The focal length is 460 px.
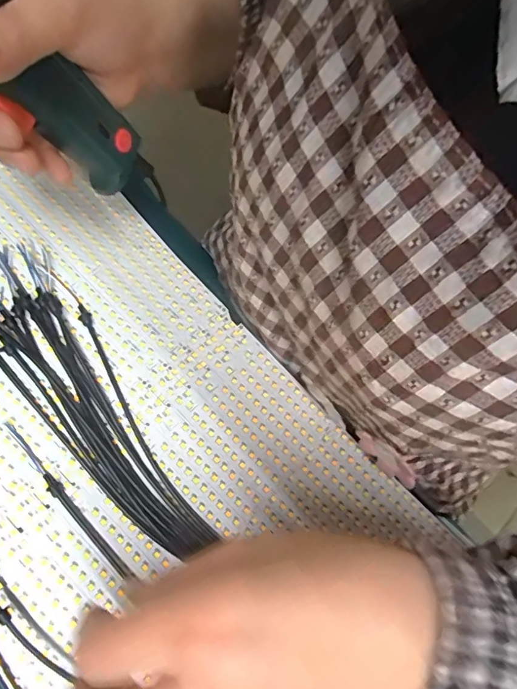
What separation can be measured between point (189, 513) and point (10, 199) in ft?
0.766

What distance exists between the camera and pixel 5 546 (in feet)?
0.676

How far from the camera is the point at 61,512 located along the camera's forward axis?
0.223 m

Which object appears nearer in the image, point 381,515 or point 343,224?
point 343,224

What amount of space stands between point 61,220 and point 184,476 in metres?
0.187

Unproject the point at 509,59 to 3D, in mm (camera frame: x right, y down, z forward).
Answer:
(70, -81, 166)

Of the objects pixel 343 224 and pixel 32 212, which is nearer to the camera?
pixel 343 224

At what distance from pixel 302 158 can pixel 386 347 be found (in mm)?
84

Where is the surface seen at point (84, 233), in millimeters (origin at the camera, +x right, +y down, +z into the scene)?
(-117, -72, 301)

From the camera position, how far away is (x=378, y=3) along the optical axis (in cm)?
18.1

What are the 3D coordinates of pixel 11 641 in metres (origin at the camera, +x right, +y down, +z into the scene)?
(-0.120, 0.148, 0.191)

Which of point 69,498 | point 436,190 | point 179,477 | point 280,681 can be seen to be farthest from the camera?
point 179,477

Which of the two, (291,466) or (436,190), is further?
(291,466)

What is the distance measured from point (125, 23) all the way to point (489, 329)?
0.208 meters

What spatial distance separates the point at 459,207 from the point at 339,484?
0.573ft

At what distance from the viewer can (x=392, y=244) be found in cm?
18.9

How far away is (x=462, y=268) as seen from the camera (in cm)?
18.0

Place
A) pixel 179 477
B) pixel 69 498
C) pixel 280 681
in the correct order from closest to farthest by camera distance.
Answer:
pixel 280 681 → pixel 69 498 → pixel 179 477

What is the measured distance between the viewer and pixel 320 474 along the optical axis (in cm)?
28.9

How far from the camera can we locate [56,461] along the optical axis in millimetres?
234

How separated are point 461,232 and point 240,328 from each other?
159mm

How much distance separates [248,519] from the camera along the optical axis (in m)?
0.260

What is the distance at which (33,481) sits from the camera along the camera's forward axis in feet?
0.739
